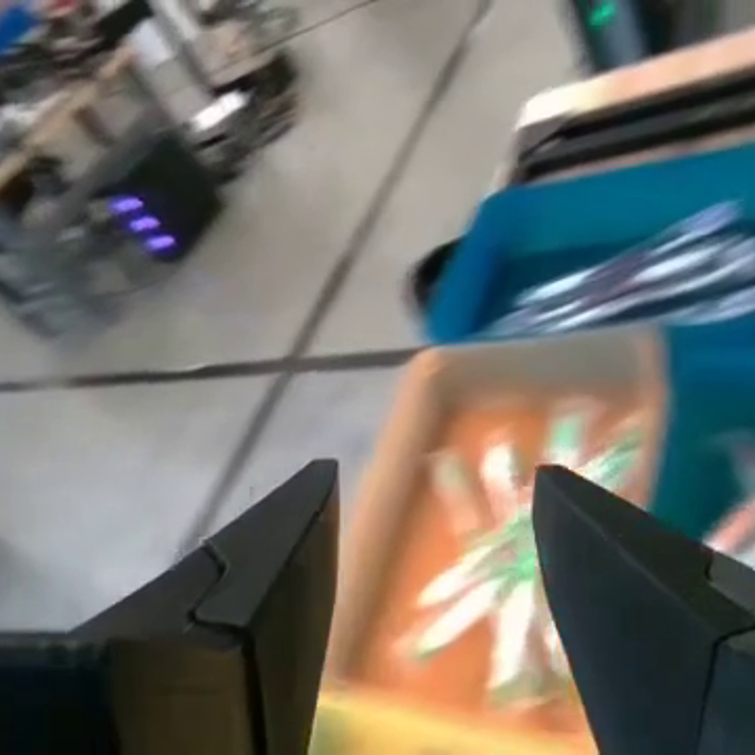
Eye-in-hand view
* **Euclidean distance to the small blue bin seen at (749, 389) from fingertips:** 35cm.
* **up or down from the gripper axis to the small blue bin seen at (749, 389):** Down.
